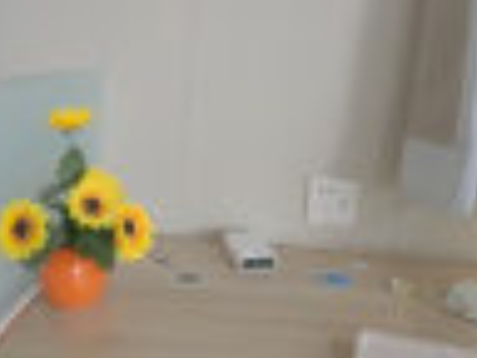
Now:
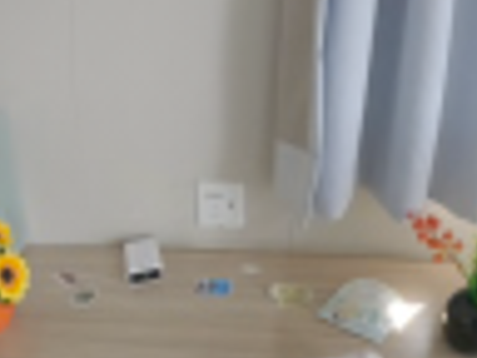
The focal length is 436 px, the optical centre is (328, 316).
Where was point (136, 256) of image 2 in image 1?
[243, 244]
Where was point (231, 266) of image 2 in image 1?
[340, 262]
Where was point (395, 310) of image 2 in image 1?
out of view
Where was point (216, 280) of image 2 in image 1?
[331, 273]
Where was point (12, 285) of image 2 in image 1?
[134, 240]
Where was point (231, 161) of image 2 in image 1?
[348, 158]
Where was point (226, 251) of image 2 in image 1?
[329, 250]
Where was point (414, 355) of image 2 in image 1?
out of view
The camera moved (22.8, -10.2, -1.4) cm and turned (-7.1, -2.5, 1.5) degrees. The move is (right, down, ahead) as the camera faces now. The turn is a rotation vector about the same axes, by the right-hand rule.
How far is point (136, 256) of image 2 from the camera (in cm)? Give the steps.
Same point in image 1: (243, 244)
Lens distortion: too large to triangulate
Estimated depth ≈ 73.4 cm
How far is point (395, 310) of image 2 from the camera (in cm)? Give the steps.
Same point in image 1: out of view, so can't triangulate
Estimated depth ≈ 71.3 cm
